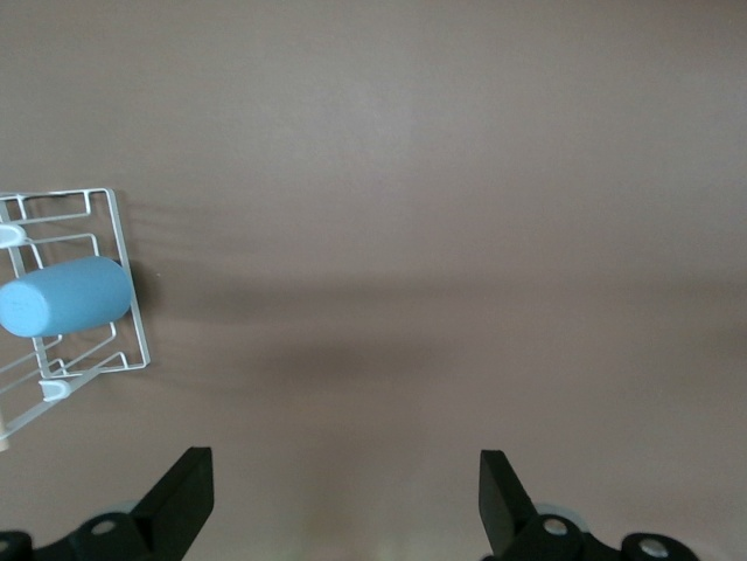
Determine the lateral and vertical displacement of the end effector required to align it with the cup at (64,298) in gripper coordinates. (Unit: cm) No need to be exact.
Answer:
29 centimeters to the left, 3 centimeters up
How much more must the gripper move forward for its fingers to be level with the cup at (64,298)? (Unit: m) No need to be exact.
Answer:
0.26 meters
